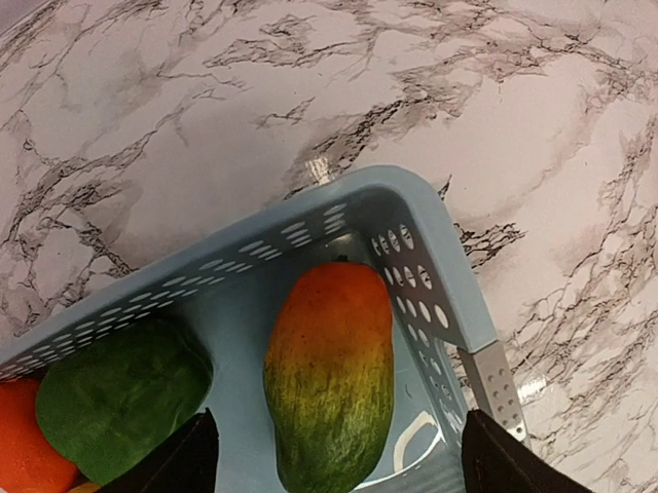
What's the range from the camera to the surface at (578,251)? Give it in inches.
It's about 7.5 inches away.
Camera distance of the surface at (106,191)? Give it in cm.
I'd estimate 17.7 centimetres.
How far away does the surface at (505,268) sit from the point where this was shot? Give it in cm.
Somewhere near 18.7 centimetres.
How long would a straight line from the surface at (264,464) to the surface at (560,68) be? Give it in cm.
Straight line: 33.3 centimetres.
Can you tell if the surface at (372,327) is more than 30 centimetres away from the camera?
No.
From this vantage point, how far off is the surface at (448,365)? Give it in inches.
Approximately 5.2 inches.
